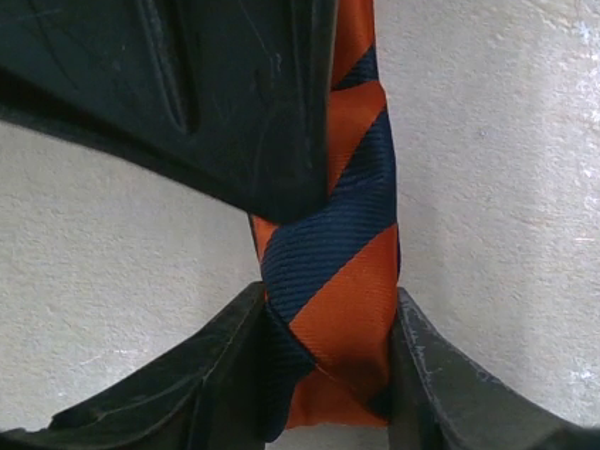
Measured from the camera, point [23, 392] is 6.6 in away.
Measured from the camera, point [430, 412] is 3.0 in away.
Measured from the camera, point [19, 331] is 6.6 in away.
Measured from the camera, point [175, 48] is 3.5 in away.
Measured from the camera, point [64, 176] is 6.5 in away.
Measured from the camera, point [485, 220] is 5.9 in away.
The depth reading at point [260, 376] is 4.8 in.
